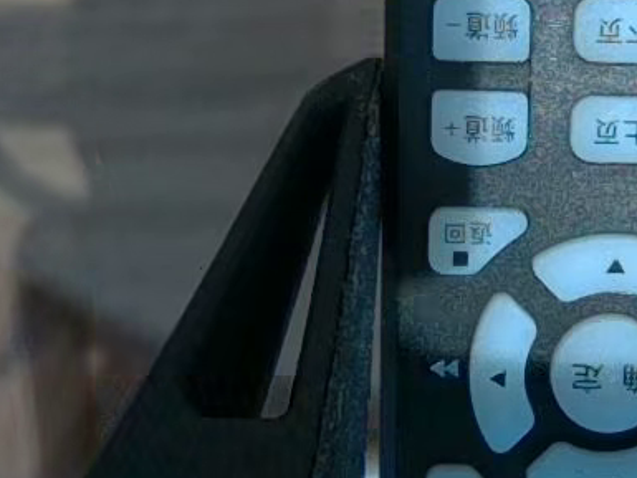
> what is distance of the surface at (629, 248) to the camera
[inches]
Its depth is about 4.1 inches.
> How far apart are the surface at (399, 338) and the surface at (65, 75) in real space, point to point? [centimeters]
Roughly 15.2 centimeters.
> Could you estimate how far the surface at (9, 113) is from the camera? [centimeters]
It's 24.3 centimeters away.
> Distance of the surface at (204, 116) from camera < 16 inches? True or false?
True
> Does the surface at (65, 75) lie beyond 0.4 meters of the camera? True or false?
False
